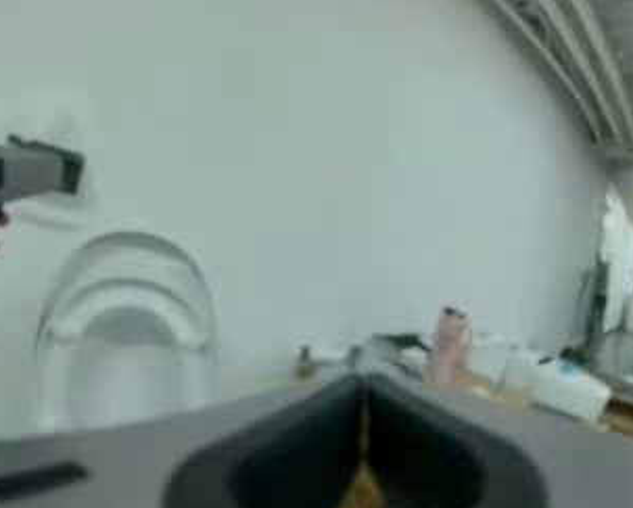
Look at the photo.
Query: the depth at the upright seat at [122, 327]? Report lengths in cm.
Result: approximately 60.0 cm
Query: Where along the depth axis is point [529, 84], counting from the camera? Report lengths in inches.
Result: approximately 63.0 in
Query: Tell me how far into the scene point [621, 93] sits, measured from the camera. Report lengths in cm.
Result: approximately 149.2 cm
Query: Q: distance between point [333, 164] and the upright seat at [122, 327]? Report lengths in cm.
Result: approximately 74.7 cm
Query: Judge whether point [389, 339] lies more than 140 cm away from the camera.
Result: nope
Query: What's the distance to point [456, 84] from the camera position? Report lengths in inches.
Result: approximately 49.2 in
